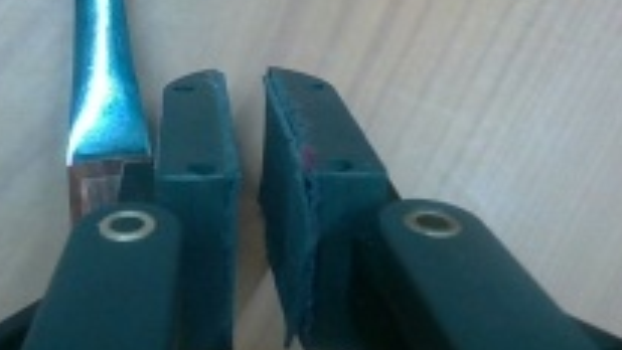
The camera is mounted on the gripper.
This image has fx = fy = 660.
Q1. Which is at a greater distance from the camera, the point at (569,10) or the point at (176,107)?
(a) the point at (176,107)
(b) the point at (569,10)
A1. (b)

Q2. What depth would a depth sensor at the camera report for the point at (448,113)?
(a) 0.276m
(b) 0.487m
(c) 0.156m
A2. (c)

Q3. I'd like to know the distance between the point at (469,55) and the point at (505,67).
A3. 0.009m

Q4. Is the point at (469,55) nearer to the camera than the point at (131,264), or the other way round?
(a) the point at (469,55)
(b) the point at (131,264)
A4. (b)

